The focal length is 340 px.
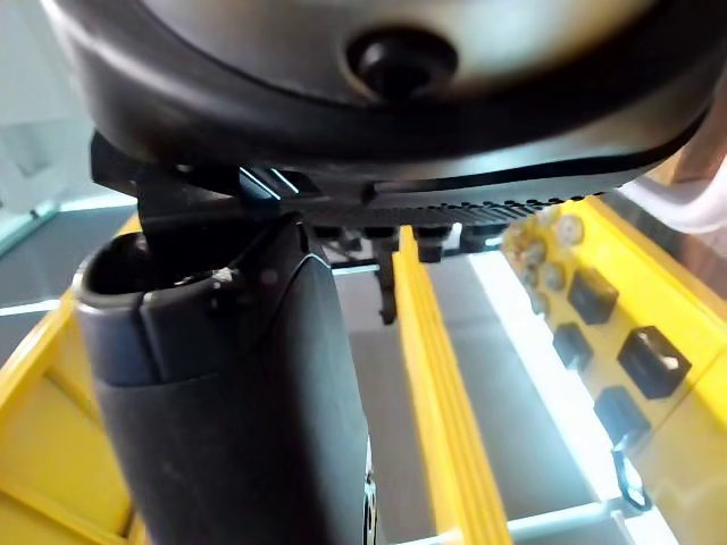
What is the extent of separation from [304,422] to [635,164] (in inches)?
3.04

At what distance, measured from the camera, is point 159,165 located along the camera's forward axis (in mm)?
64

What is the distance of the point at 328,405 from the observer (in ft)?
0.247

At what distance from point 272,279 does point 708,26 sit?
7.5 cm

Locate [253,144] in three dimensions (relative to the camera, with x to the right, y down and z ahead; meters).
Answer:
(-0.018, -0.021, 0.054)

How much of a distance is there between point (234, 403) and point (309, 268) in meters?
0.033

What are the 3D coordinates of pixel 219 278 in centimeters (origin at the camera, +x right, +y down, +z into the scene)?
(-2.3, 0.0, 5.2)

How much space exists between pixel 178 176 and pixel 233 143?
0.018 m

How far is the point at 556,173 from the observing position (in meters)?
0.063

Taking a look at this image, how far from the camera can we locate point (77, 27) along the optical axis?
47 millimetres

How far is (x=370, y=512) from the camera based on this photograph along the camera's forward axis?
109 millimetres

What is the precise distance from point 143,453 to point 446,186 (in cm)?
7.0

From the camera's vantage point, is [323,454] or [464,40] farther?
[323,454]

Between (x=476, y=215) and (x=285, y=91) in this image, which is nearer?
(x=285, y=91)

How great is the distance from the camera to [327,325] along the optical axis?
83 mm

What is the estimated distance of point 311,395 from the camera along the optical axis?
2.68 inches

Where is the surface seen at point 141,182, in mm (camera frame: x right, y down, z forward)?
(-43, -18, 65)

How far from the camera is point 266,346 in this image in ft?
0.190

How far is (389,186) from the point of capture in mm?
67

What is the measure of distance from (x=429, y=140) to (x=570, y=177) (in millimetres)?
30
